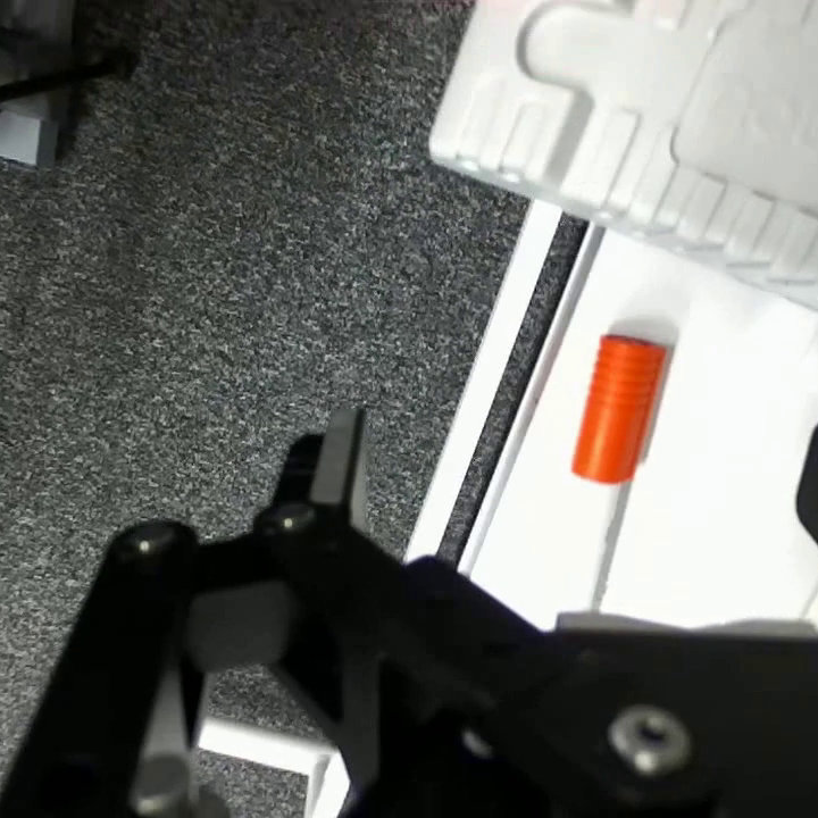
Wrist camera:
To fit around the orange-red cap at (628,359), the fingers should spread 0.7 inches.
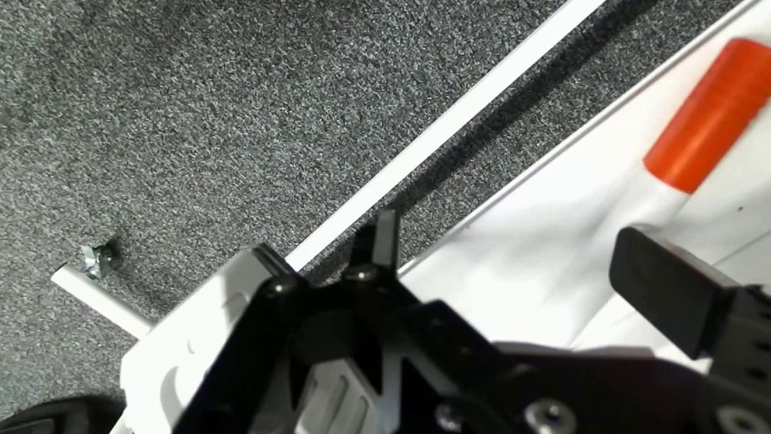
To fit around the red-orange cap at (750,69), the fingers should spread 0.7 inches.
